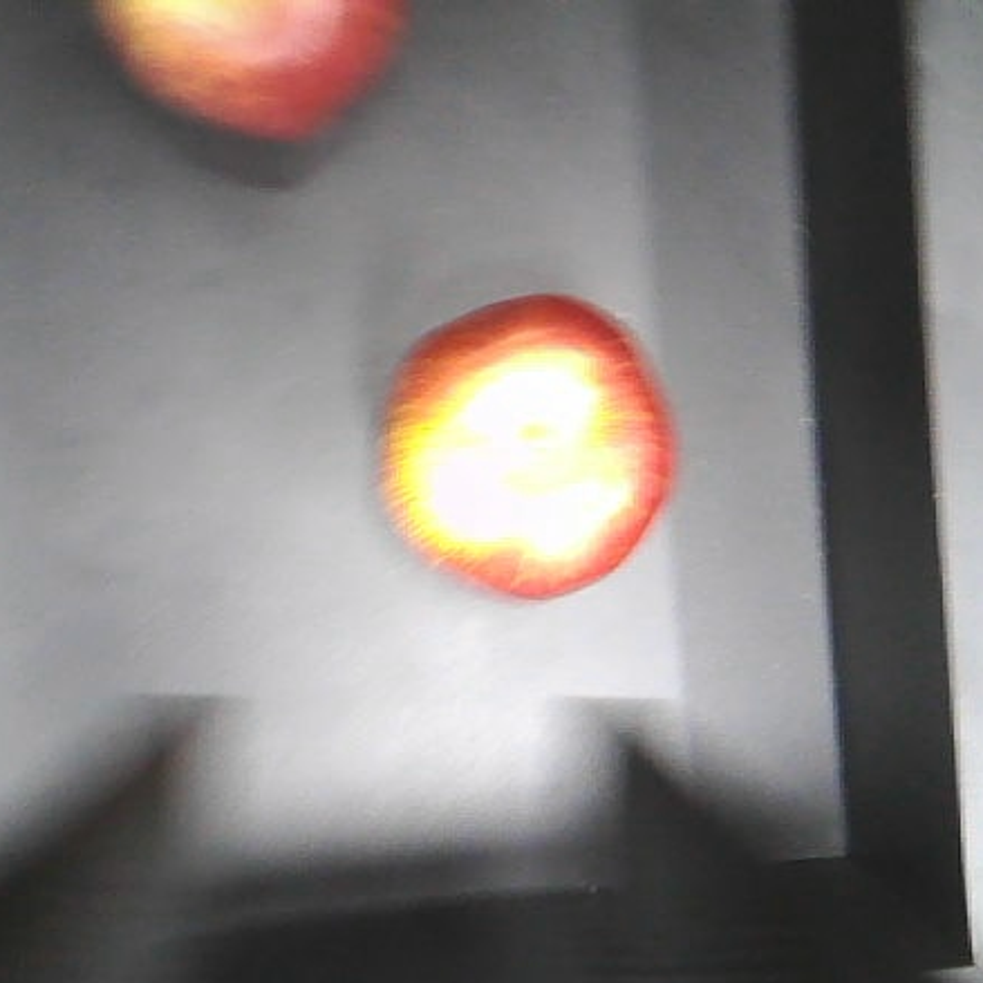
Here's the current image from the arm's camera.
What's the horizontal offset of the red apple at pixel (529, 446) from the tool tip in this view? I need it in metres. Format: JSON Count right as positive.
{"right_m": 0.029}
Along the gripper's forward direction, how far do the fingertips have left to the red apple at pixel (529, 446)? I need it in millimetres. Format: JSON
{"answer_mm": 147}
